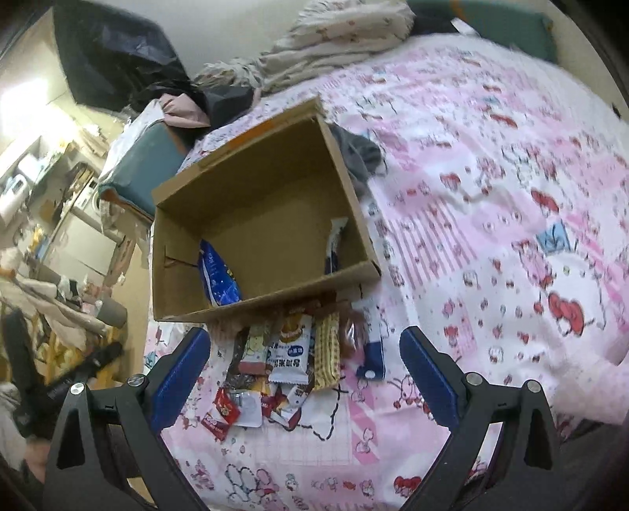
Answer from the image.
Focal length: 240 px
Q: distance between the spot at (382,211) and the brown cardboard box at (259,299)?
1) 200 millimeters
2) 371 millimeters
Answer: 1)
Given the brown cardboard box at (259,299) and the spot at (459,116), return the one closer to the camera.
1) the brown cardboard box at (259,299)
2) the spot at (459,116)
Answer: 1)
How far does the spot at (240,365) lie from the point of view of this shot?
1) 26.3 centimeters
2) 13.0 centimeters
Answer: 1)
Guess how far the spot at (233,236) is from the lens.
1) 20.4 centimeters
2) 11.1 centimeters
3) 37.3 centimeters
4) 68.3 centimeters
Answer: 3)
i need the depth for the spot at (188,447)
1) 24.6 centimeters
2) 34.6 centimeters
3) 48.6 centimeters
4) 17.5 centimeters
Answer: 1)
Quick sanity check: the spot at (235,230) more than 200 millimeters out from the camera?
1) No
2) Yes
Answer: 2)
